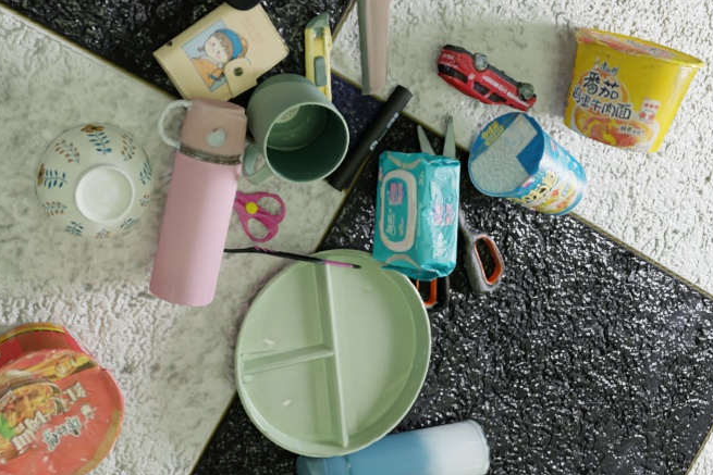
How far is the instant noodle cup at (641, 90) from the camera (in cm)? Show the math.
Edge pixels: (574, 31), (703, 65)
Real span parallel to the image plane: about 14.7 cm
Apparent span = sqrt((703 - 574)^2 + (65 - 31)^2) = 133 px
Focal length: about 1000 px
Distance = focal length * real span / apparent span = 1000 * 14.7 / 133 = 110.5 cm
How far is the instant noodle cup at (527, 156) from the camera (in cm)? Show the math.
Edge pixels: (482, 128), (569, 212)
Real span parallel to the image plane: about 13.3 cm
Apparent span = sqrt((569 - 482)^2 + (212 - 128)^2) = 121 px
Distance = focal length * real span / apparent span = 1000 * 13.3 / 121 = 109.9 cm
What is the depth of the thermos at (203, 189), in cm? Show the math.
Edge pixels: (204, 99), (191, 306)
Real span parallel to the image plane: about 20.3 cm
Apparent span = sqrt((204 - 191)^2 + (306 - 99)^2) = 207 px
Distance = focal length * real span / apparent span = 1000 * 20.3 / 207 = 98.1 cm
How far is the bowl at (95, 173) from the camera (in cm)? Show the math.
Edge pixels: (36, 180), (154, 180)
Real span parallel to the image plane: about 11.3 cm
Apparent span = 154 - 36 = 118 px
Distance = focal length * real span / apparent span = 1000 * 11.3 / 118 = 95.8 cm
